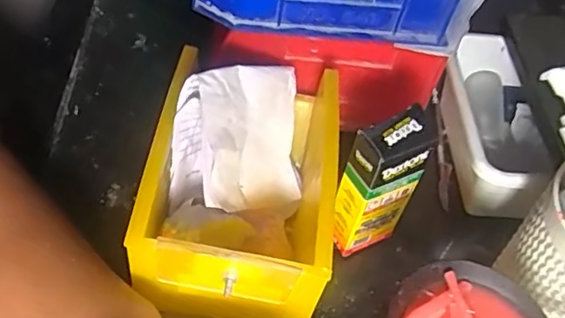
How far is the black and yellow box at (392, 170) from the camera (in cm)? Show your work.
Opposite edges: (408, 108), (349, 255)
Actual size ≈ 9.7 cm
Apparent size = √((408 - 349)² + (255 - 108)²) = 158 px
Focal length ≈ 580 px
Distance from the camera = focal length · actual size / apparent size = 580 · 9.7 / 158 = 35.6 cm
